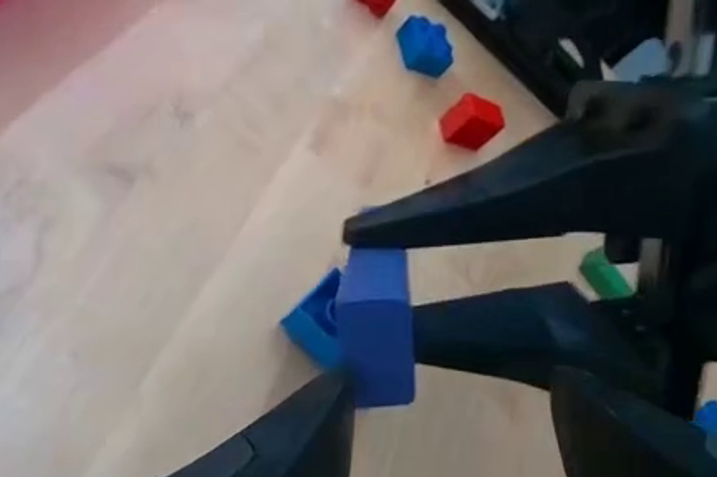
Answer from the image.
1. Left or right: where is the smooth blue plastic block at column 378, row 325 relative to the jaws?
Left for the smooth blue plastic block at column 378, row 325.
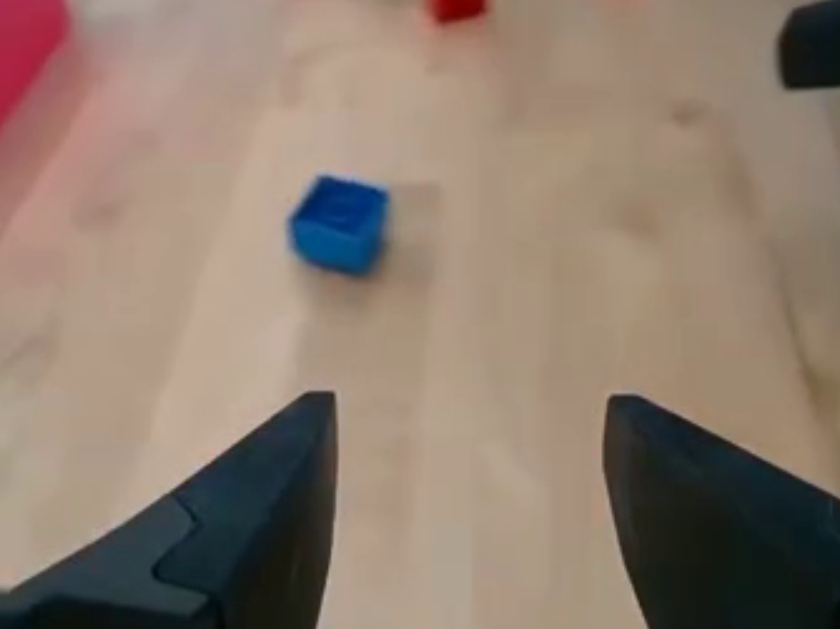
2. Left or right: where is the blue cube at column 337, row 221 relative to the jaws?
Left for the blue cube at column 337, row 221.
